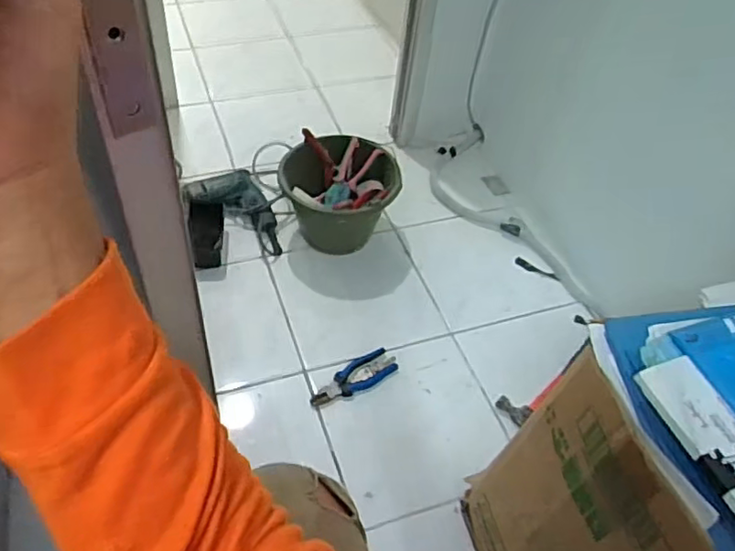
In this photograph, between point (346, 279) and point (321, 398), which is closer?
point (321, 398)

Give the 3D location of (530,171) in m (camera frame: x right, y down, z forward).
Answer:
(0.372, -0.240, 1.419)

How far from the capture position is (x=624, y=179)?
1106mm

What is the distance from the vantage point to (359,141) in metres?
1.284

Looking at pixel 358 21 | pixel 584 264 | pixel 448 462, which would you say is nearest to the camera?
pixel 448 462

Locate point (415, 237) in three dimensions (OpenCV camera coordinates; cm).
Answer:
(10.2, -8.4, 133.7)

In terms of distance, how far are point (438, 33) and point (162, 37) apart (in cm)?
70.2

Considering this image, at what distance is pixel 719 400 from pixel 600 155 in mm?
738

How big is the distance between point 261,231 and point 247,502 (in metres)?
1.022

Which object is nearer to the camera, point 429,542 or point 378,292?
point 429,542

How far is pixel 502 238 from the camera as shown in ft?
4.384

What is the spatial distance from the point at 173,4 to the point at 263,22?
1.013 ft

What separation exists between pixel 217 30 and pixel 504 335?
1295 millimetres

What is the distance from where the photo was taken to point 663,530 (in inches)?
20.97

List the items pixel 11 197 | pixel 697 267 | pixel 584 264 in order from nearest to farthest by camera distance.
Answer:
pixel 11 197 → pixel 697 267 → pixel 584 264

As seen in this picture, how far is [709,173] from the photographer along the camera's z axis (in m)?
0.862

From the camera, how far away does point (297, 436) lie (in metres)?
1.028

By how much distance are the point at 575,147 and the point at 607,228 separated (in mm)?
232

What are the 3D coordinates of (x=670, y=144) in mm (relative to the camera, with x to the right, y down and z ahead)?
(475, -207, 983)

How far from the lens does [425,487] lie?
3.260 ft

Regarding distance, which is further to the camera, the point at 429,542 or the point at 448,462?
the point at 448,462

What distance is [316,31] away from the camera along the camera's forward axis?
1886mm

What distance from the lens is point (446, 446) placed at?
3.476 ft
